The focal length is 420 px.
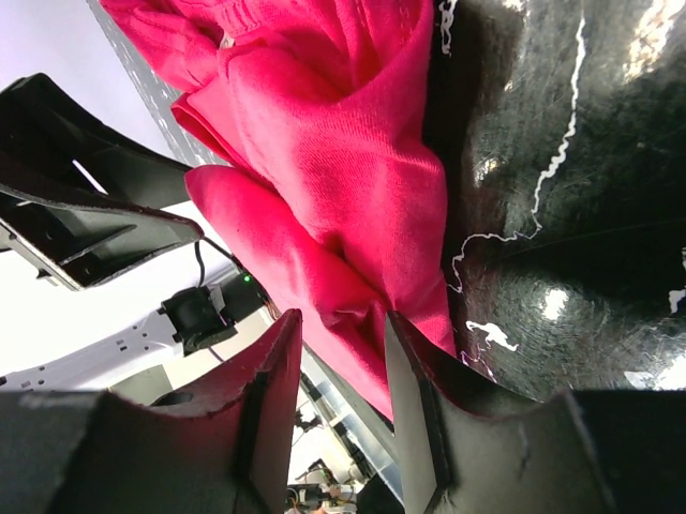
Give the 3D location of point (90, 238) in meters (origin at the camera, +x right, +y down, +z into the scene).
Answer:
(-0.151, -0.014, 0.244)

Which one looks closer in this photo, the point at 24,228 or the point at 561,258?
the point at 561,258

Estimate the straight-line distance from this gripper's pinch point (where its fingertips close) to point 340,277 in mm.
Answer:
14

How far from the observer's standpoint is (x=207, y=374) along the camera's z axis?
89 mm

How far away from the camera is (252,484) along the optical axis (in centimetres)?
7.2

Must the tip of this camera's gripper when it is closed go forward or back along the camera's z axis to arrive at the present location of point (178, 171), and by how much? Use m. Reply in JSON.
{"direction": "forward", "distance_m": 0.126}

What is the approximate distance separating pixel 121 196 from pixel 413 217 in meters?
0.249

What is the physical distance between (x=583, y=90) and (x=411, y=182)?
44 millimetres

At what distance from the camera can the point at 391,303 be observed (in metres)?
0.143

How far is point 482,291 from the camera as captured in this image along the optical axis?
0.131 metres

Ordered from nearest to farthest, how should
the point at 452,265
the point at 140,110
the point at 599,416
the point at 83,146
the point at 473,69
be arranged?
1. the point at 599,416
2. the point at 473,69
3. the point at 452,265
4. the point at 83,146
5. the point at 140,110

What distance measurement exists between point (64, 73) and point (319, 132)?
0.706 metres

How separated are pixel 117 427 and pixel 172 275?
3.207 feet

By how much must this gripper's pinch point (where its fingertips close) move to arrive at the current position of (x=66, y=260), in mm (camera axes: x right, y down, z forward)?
(-162, -20, 93)

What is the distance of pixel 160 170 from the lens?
27.5 centimetres

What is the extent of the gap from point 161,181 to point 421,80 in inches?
9.39

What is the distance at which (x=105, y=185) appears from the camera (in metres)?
0.283

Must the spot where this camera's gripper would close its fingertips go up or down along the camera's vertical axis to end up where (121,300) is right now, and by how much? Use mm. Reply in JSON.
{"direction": "down", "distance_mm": 62}

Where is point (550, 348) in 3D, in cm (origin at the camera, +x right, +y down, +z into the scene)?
(5.7, 2.4, 11.7)

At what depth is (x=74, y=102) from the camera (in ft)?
0.857

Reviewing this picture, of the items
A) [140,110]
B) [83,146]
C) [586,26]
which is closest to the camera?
[586,26]

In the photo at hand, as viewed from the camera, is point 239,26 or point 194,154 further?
point 194,154

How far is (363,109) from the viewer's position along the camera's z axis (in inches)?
3.35

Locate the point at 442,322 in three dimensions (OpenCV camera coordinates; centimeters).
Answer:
(3.4, 2.2, 15.2)

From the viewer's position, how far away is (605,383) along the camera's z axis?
4.17 inches

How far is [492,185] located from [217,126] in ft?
0.519

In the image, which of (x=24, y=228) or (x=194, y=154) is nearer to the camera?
(x=24, y=228)
